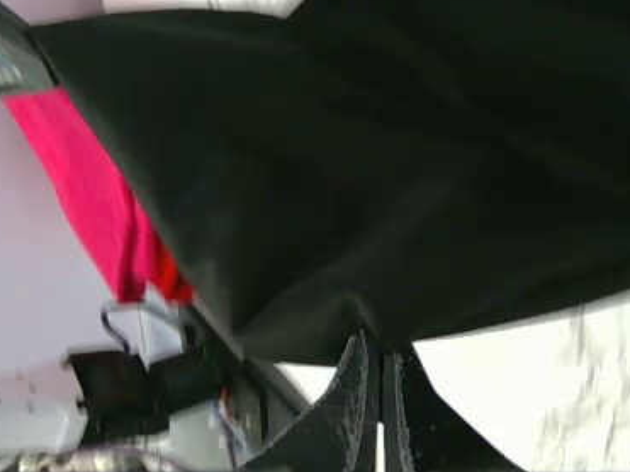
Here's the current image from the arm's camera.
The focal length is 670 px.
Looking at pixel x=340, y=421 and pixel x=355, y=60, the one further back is pixel x=355, y=60.
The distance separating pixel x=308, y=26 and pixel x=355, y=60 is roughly 3.1 centimeters.
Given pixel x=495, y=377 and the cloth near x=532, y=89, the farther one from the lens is pixel x=495, y=377.
